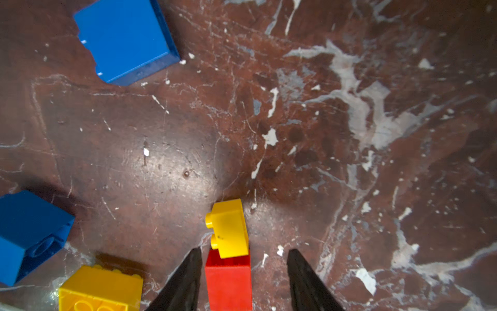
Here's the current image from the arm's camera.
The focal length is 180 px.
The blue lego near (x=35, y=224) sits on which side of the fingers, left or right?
Left for the blue lego near (x=35, y=224).
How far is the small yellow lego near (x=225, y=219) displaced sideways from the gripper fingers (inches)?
Best guess: 0.4 inches to the left.
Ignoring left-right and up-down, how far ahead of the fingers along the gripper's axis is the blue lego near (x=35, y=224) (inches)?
Still 0.9 inches.
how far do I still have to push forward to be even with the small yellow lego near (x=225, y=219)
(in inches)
Around 0.8 inches forward.
